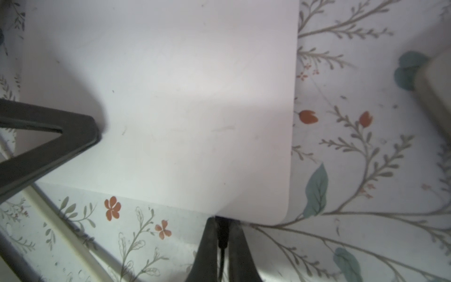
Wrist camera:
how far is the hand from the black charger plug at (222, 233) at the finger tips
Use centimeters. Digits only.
0.3

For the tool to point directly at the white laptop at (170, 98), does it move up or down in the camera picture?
up

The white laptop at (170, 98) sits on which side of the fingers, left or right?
left

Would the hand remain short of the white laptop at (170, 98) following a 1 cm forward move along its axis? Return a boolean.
true

